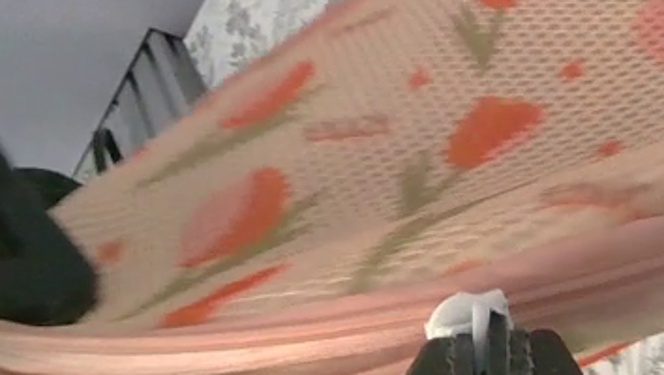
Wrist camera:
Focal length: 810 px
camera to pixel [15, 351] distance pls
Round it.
15 cm
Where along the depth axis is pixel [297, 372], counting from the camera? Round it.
12 cm
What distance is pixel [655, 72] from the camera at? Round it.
16 cm
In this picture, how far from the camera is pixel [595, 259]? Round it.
11 cm
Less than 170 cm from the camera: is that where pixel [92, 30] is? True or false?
true
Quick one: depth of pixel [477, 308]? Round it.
9 cm
